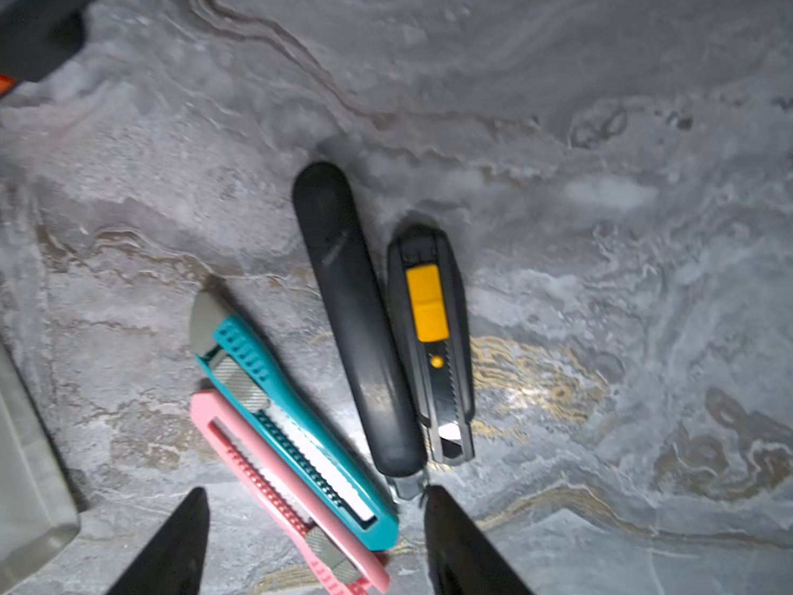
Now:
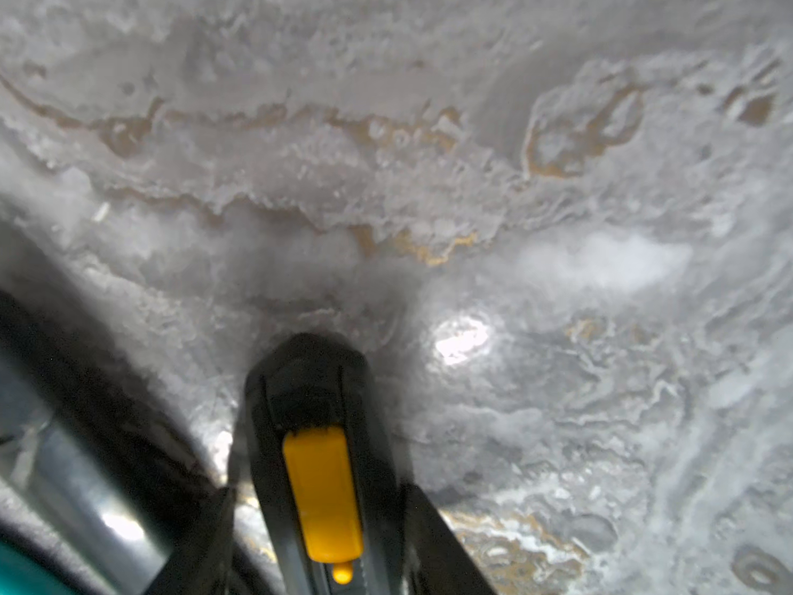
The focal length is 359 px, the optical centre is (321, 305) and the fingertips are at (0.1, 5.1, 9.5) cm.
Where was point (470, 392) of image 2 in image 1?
[535, 262]
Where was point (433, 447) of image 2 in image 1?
[511, 296]
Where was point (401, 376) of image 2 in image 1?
[496, 249]
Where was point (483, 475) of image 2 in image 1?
[540, 317]
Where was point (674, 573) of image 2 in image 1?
[665, 407]
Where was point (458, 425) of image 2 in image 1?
[527, 283]
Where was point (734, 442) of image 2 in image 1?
[695, 309]
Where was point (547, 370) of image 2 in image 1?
[579, 252]
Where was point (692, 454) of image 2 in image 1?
[669, 315]
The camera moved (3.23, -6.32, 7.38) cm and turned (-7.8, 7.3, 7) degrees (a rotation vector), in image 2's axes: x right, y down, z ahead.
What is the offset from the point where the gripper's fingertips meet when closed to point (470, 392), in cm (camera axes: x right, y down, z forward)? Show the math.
Match in image 1: (535, 262)
Lens distortion: small
Without the rotation = (535, 262) rotated by (7.8, -7.3, -7) degrees = (473, 193)
Disparity in y = 193 - 392 = -199 px
Pixels from centre = 193 - 305 = -112 px
Depth = (focal length * move down - pixels from centre * move ahead) / disparity = (359 * (-6.32) - (-112) * 7.38) / (-199) = (-2268.88 - (-826.56)) / (-199) = -1442.32 / (-199) = 7.2 cm
Right of the camera ~ 3.0 cm
Down from the camera ~ 1.6 cm
Offset = (right, down, depth) - fingertips = (3.0, 1.6, 7.2) - (0.1, 5.1, 9.5) = (2.9, -3.5, -2.3) cm
Is that point where the fingertips would close? no
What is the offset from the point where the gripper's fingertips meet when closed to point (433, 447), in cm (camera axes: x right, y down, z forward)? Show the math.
Match in image 1: (511, 296)
Lens distortion: small
Without the rotation = (511, 296) rotated by (7.8, -7.3, -7) degrees = (453, 229)
Disparity in y = 229 - 447 = -218 px
Pixels from centre = 229 - 305 = -76 px
Depth = (focal length * move down - pixels from centre * move ahead) / disparity = (359 * (-6.32) - (-76) * 7.38) / (-218) = (-2268.88 - (-560.88)) / (-218) = -1708 / (-218) = 7.8 cm
Right of the camera ~ 2.4 cm
Down from the camera ~ 2.9 cm
Offset = (right, down, depth) - fingertips = (2.4, 2.9, 7.8) - (0.1, 5.1, 9.5) = (2.3, -2.2, -1.7) cm
Is that point where the fingertips would close? no
